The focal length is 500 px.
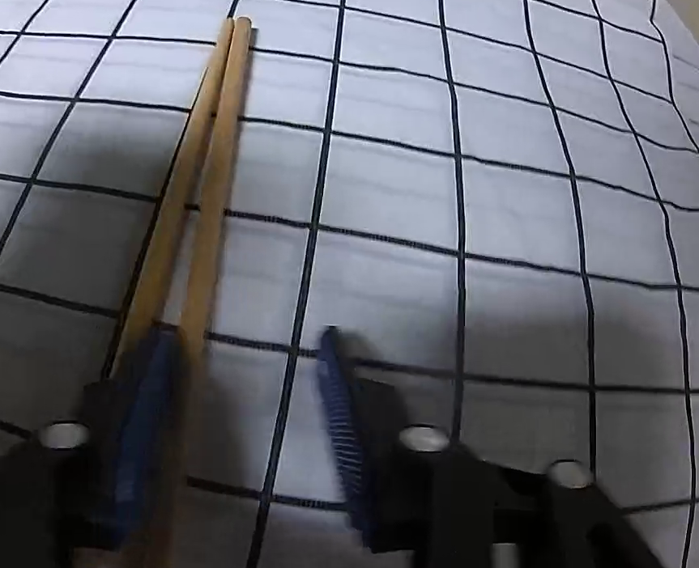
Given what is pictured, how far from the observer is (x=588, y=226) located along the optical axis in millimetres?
168

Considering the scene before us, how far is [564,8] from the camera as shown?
0.22m

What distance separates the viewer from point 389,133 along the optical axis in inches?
6.72

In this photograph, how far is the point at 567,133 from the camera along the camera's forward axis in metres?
0.19

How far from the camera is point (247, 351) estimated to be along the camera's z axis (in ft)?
0.42

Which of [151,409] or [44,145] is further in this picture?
[44,145]

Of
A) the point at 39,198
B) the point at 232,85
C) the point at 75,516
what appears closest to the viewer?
the point at 75,516

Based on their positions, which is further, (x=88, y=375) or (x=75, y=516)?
(x=88, y=375)

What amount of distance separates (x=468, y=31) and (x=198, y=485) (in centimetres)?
21.2

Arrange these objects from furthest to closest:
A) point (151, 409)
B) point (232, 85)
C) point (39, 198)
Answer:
point (232, 85)
point (39, 198)
point (151, 409)

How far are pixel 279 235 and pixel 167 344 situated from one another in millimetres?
52

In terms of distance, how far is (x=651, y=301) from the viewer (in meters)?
0.16

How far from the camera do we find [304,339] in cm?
13.3

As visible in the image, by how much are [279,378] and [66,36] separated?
6.64 inches

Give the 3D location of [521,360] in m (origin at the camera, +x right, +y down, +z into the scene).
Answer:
(0.052, 0.023, 0.143)

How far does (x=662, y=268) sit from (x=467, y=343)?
93mm

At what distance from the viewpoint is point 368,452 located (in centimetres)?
8.2

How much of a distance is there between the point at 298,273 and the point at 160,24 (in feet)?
0.42

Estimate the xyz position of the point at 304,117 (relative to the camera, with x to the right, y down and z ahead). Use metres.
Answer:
(-0.015, -0.058, 0.167)

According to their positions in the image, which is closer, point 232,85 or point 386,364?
point 386,364

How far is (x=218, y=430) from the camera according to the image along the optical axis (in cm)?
11.8

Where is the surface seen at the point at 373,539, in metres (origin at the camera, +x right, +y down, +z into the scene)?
(0.006, 0.040, 0.071)

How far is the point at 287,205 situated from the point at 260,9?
0.10m
